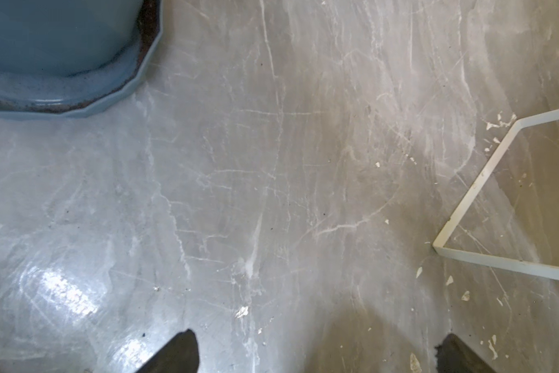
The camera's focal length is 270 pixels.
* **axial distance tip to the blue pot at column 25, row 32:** 7.0 cm.
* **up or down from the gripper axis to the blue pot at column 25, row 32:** Up.
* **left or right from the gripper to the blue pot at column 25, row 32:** Left.
